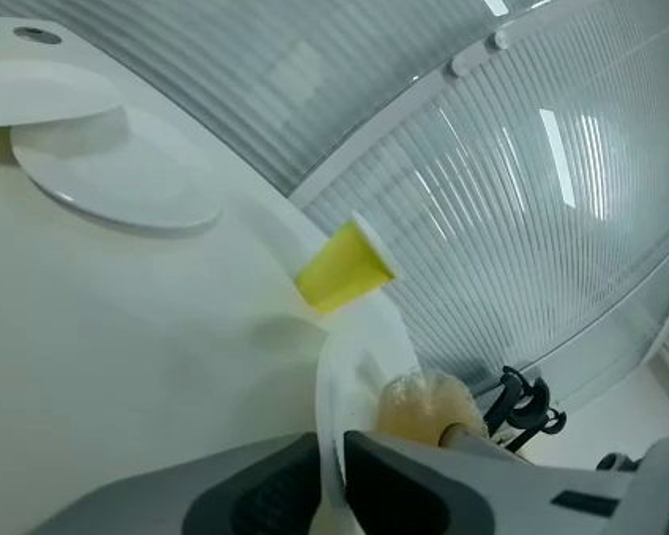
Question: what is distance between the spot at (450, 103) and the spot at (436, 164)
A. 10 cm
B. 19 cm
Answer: A.

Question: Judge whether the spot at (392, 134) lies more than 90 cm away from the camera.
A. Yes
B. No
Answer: B.

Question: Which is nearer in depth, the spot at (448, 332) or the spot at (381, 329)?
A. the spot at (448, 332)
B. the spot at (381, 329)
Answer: B.

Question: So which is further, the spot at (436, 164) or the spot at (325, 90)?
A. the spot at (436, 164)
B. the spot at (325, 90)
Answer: A.

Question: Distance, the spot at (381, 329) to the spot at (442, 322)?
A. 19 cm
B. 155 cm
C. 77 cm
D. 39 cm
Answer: D.

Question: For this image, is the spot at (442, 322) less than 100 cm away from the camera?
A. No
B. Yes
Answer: B.

